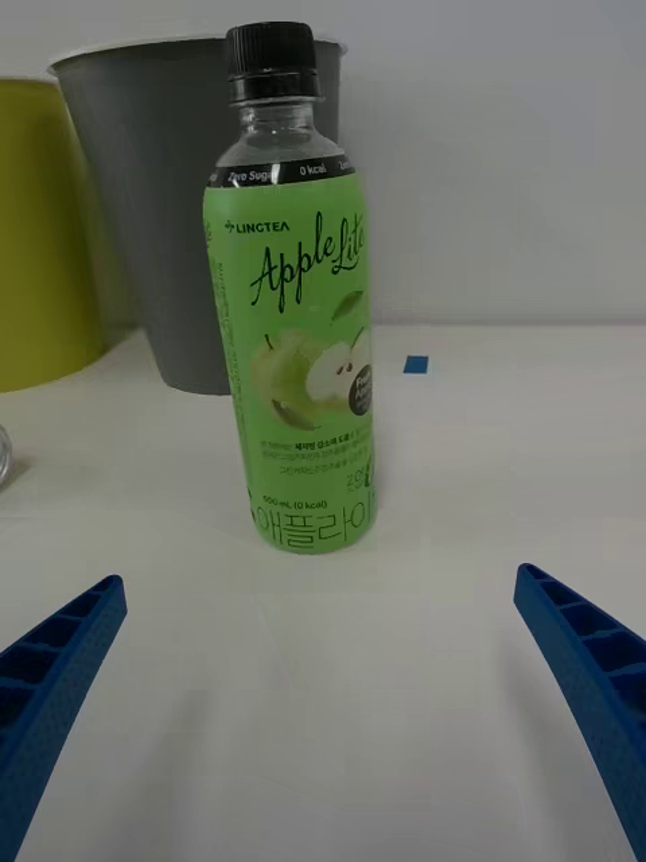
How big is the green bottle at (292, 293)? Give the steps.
Physical size ≈ 20.5 cm
Endpoints: (265, 24), (318, 553)
Size in pixels = √((318 − 265)² + (553 − 24)²) = 532 px
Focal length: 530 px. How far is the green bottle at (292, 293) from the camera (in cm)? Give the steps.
Distance from the camera = focal length × physical size / size in pixels = 530 × 20.5 / 532 = 20.4 cm
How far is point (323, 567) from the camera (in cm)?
24.3
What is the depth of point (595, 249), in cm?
47.3
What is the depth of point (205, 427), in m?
0.371
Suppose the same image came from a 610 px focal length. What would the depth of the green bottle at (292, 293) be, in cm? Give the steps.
Distance from the camera = focal length × physical size / size in pixels = 610 × 20.5 / 532 = 23.5 cm
